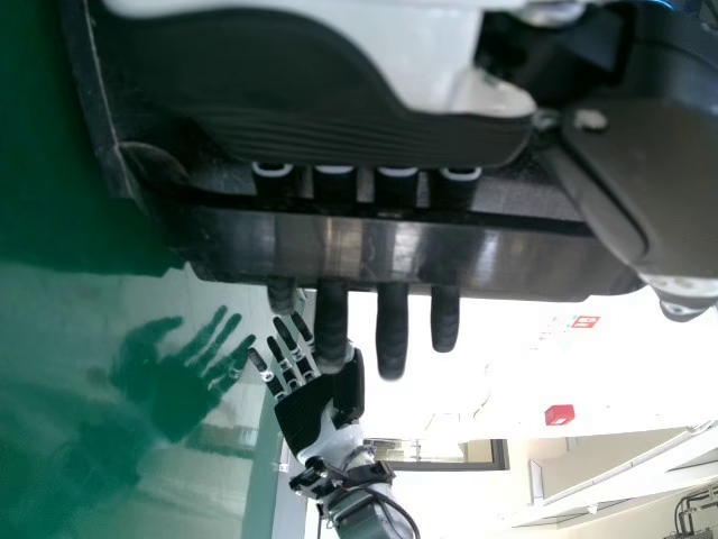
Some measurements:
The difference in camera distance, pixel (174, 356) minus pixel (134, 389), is 2 inches.
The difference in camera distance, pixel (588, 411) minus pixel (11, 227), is 40 inches.
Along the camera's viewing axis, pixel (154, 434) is 8 inches out.
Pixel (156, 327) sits 9 inches from the camera.
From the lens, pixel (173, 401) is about 9 inches away.
